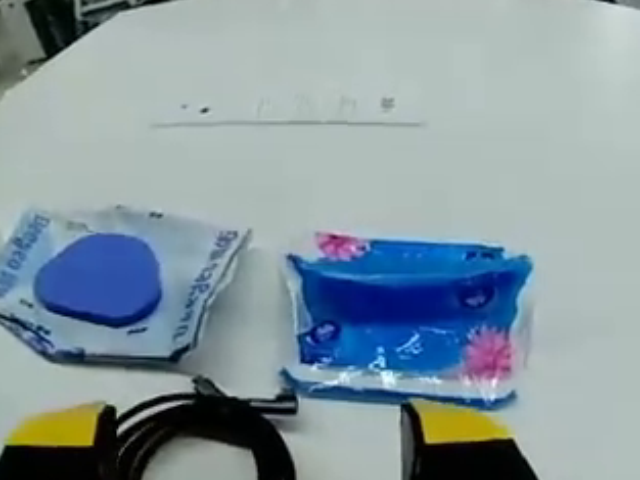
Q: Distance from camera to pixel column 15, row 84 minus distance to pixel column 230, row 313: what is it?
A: 103.8 inches farther.
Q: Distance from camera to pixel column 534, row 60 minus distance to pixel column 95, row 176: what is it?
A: 3.7 inches farther.
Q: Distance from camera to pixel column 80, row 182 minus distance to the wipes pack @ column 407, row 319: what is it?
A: 5.9 inches farther.
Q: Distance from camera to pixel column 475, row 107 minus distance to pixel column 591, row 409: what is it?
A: 8.3 inches farther.
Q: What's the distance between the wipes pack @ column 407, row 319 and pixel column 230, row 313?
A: I get 4.2 inches.
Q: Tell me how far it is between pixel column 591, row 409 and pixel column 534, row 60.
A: 17.6 inches
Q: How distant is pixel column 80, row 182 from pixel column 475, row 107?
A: Straight line: 15.8 inches.
